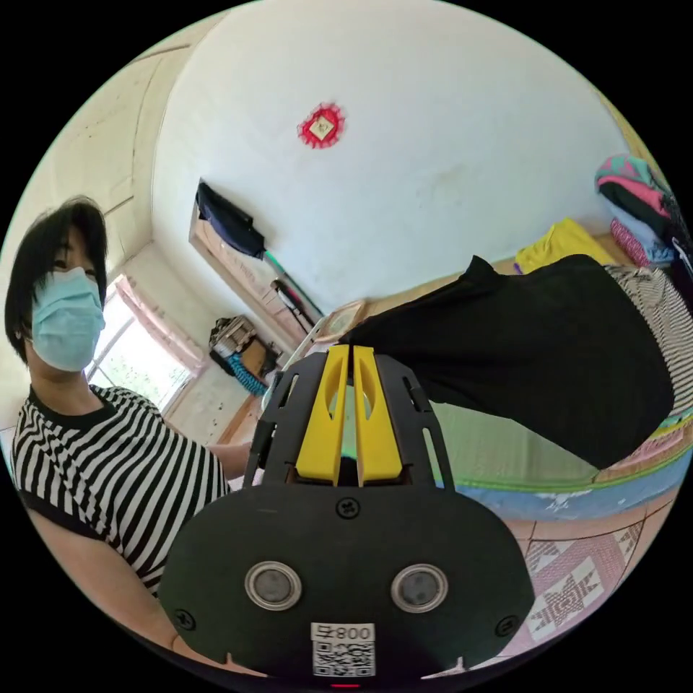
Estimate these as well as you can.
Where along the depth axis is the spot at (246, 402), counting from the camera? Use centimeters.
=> 311.1 cm
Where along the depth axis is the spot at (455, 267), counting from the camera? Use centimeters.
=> 101.7 cm
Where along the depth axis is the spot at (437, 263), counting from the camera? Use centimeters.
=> 105.7 cm
